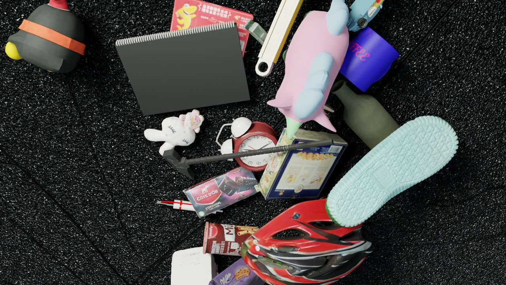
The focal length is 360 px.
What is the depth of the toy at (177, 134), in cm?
70.6
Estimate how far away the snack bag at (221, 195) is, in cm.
78.0
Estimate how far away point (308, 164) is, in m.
0.706
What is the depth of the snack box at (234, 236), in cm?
82.5
